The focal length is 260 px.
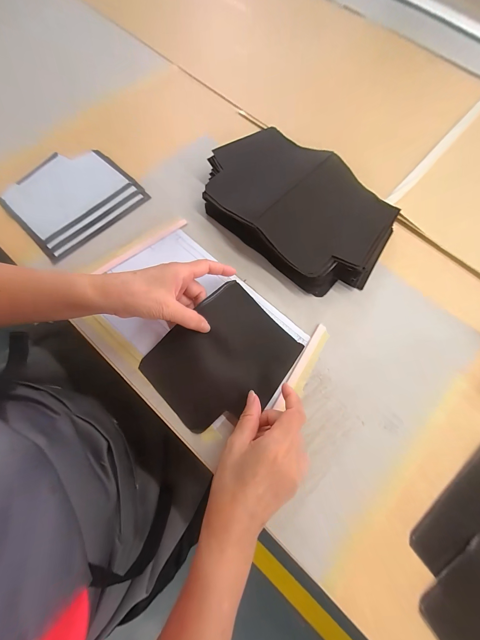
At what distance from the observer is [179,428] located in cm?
30.2

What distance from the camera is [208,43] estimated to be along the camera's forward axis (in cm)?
97.0

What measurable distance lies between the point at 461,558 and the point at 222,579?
0.254 m

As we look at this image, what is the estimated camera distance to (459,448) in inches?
12.01

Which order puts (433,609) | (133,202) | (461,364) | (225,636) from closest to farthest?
(225,636) < (433,609) < (461,364) < (133,202)

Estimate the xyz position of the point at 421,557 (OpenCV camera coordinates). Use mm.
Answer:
(191, 249, 268)

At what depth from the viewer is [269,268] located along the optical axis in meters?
0.367

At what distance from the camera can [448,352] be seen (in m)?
0.343

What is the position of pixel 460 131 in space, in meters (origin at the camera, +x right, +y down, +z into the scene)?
(0.396, -0.339, 0.457)

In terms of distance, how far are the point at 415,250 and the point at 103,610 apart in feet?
2.009

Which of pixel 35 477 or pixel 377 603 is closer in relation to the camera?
pixel 35 477

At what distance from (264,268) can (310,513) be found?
302 mm

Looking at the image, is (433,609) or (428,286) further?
(428,286)

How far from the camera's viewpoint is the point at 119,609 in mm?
309

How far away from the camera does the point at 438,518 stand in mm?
279

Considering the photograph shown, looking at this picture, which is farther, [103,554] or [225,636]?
[103,554]

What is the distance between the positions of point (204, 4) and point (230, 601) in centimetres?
135.1

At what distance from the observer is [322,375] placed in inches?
12.96

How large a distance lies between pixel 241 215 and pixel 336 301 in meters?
0.180

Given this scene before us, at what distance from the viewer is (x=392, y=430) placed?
1.020 feet

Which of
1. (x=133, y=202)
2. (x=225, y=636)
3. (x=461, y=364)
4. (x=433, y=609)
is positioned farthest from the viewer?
(x=133, y=202)

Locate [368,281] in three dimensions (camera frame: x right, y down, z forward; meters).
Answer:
(0.185, -0.055, 0.368)

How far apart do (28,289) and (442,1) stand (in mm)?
997
